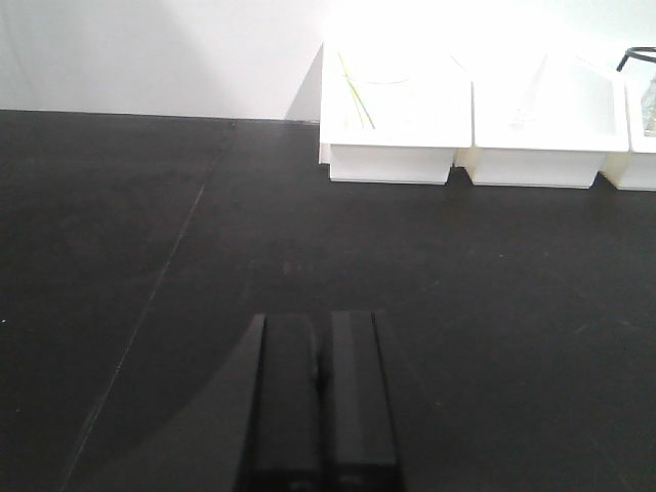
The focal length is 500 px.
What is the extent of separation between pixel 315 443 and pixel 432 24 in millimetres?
684

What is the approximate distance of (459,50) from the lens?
680mm

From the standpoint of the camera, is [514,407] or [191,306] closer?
[514,407]

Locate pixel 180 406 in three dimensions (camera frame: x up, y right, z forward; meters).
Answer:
(-0.106, -0.079, 0.299)

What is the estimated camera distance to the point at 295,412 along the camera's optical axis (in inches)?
3.25

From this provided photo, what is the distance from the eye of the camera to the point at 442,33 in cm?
67.8

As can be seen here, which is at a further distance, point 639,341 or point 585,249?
point 585,249

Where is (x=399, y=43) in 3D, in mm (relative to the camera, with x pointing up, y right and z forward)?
(244, 111, 682)

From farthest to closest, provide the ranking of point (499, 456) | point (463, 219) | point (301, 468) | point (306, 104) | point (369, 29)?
1. point (306, 104)
2. point (369, 29)
3. point (463, 219)
4. point (499, 456)
5. point (301, 468)

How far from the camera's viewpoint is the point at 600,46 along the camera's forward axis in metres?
0.682

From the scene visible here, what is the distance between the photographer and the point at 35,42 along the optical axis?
68.9 centimetres

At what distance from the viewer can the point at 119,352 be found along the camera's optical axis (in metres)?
0.335

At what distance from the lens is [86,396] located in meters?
0.304

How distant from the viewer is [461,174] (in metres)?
0.579

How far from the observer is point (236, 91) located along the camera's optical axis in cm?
72.3

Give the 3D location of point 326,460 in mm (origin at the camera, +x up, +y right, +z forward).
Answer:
(-34, 1, 74)

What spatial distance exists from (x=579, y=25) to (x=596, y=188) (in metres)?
0.251

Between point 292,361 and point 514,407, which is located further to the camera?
point 514,407

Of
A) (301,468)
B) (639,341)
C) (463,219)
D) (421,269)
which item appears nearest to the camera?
(301,468)

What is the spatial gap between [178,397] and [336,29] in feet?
1.747

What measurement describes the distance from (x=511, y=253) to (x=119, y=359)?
32.5 cm

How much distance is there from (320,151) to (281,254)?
0.198 metres
